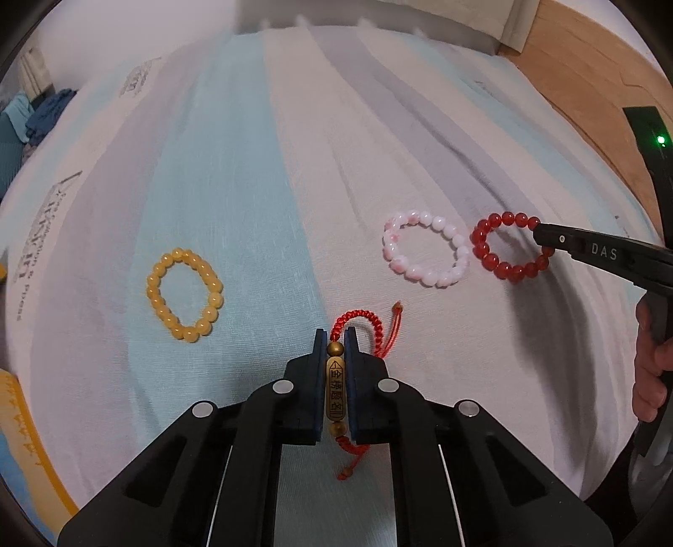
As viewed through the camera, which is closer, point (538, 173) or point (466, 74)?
point (538, 173)

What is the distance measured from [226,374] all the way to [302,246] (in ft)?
0.332

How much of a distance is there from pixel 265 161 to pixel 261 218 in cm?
7.9

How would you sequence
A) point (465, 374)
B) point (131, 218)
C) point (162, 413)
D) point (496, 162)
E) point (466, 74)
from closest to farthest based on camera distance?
1. point (162, 413)
2. point (465, 374)
3. point (131, 218)
4. point (496, 162)
5. point (466, 74)

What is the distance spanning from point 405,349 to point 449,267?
0.075 metres

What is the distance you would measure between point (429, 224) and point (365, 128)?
0.533ft

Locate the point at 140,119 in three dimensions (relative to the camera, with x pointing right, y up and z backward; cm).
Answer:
(-34.5, 27.9, -29.6)

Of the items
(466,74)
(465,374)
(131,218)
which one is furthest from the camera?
(466,74)

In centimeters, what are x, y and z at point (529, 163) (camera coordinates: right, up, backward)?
(32.2, 18.6, -30.6)

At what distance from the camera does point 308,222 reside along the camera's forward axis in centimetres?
19.5

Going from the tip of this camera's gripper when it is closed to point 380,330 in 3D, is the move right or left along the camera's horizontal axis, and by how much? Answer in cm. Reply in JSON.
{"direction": "right", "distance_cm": 2.7}

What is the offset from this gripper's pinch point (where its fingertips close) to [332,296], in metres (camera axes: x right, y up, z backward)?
(-0.001, 0.022, -0.035)

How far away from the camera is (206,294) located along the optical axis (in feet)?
0.520

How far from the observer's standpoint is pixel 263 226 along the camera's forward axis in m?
0.190

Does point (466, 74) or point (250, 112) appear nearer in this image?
point (250, 112)

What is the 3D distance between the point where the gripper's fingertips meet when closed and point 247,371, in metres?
0.055

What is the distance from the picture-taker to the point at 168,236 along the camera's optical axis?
179 millimetres

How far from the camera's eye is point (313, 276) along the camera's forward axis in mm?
172

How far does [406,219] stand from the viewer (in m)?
0.200

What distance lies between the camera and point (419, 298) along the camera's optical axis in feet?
0.560

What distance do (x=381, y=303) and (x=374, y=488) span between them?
11.8 centimetres

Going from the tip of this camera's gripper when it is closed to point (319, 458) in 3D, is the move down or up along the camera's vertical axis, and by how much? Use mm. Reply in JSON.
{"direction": "down", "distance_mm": 65}

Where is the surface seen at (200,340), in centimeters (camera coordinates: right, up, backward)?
(-8.4, -4.0, -14.3)

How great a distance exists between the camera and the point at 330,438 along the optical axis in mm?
123

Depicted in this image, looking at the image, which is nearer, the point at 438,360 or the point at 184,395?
the point at 184,395

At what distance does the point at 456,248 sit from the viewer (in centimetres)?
19.3

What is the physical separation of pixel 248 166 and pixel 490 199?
0.835ft
